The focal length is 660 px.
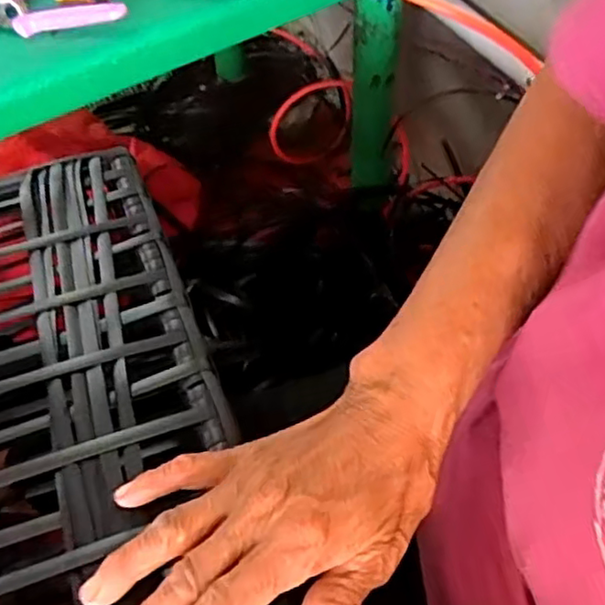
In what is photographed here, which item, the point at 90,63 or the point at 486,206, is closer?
the point at 486,206

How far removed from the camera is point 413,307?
319 mm

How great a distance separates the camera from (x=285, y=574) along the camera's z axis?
0.25 meters

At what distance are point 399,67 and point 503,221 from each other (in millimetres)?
610

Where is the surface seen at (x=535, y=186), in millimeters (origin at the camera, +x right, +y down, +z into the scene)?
(112, -56, 322)

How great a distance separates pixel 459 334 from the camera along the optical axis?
29.9 centimetres

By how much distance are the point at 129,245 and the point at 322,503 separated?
0.24 m

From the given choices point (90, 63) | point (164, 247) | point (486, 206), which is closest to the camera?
point (486, 206)

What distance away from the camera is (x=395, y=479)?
0.27m

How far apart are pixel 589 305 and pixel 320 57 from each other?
104.4cm

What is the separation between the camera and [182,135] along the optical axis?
47.25 inches

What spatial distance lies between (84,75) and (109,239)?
8.25 inches

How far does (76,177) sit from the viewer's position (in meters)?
0.48

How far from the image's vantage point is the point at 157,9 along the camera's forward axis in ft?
1.93

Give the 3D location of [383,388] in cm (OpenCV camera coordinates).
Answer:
(3.6, 3.9, 29.7)

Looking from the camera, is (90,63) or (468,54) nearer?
(90,63)

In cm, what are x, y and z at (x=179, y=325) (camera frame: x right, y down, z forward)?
(-7.1, 1.3, 38.1)

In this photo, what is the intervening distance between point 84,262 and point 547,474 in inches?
11.85

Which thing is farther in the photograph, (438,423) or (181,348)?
(181,348)

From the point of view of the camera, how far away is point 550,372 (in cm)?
27.2

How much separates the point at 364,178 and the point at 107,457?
752 mm

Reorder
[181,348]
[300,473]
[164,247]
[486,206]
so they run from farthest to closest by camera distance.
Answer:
1. [164,247]
2. [181,348]
3. [486,206]
4. [300,473]

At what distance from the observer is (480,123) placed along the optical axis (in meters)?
0.80
